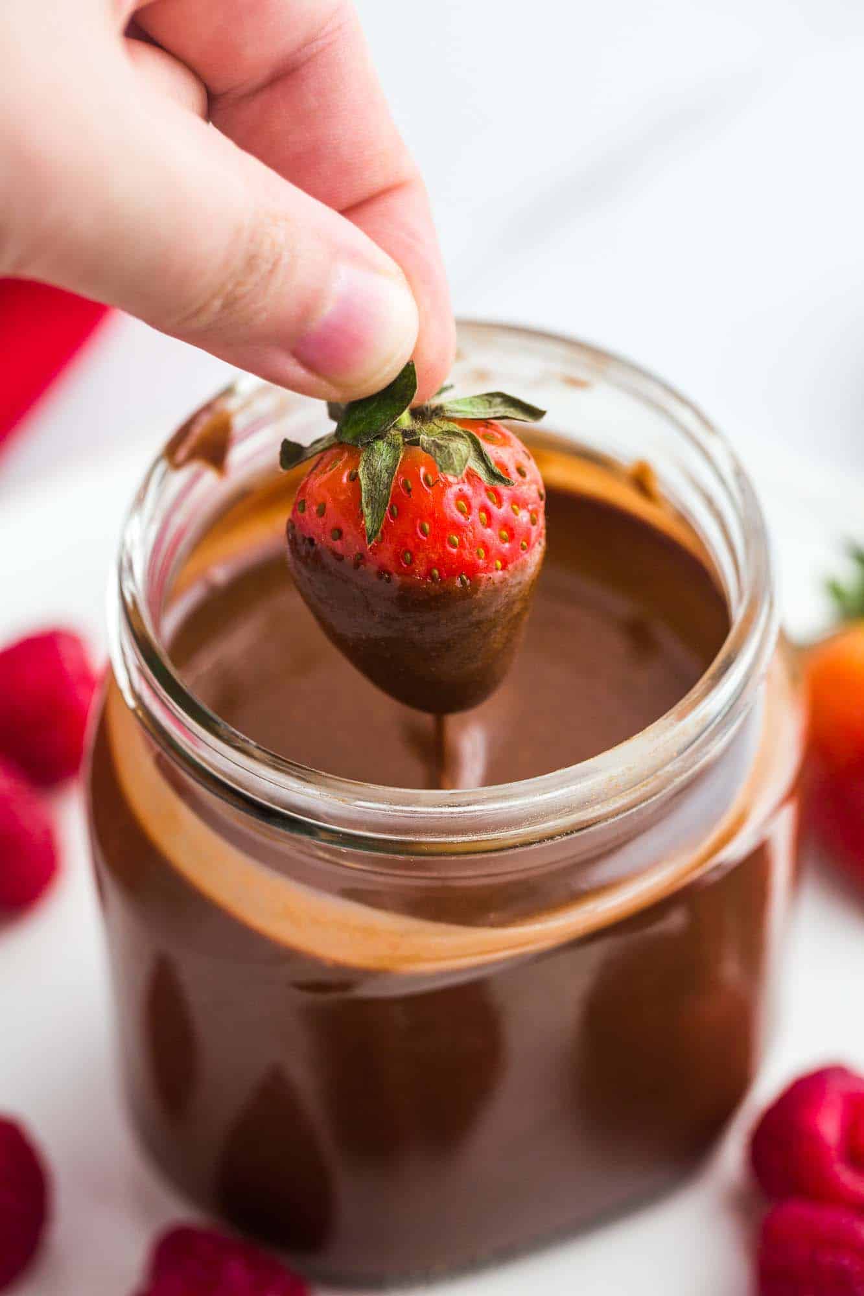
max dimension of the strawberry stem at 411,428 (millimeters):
31
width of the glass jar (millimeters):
87
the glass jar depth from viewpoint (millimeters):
284
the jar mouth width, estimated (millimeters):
79
